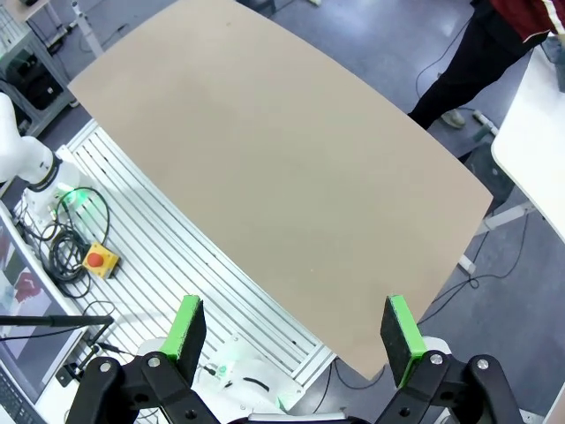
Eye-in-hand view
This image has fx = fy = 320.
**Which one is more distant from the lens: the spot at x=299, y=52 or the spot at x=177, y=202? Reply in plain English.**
Of the spot at x=299, y=52 and the spot at x=177, y=202, the camera is farther from the spot at x=299, y=52.

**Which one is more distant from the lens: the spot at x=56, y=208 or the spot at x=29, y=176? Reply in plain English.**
Of the spot at x=56, y=208 and the spot at x=29, y=176, the camera is farther from the spot at x=56, y=208.

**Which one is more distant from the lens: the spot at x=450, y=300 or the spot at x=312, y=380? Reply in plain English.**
Of the spot at x=450, y=300 and the spot at x=312, y=380, the camera is farther from the spot at x=450, y=300.

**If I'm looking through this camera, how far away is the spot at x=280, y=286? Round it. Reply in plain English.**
Relative to the camera, the spot at x=280, y=286 sits at a depth of 68cm.

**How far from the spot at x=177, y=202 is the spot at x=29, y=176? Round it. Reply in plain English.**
Between the spot at x=29, y=176 and the spot at x=177, y=202, the distance is 44cm.

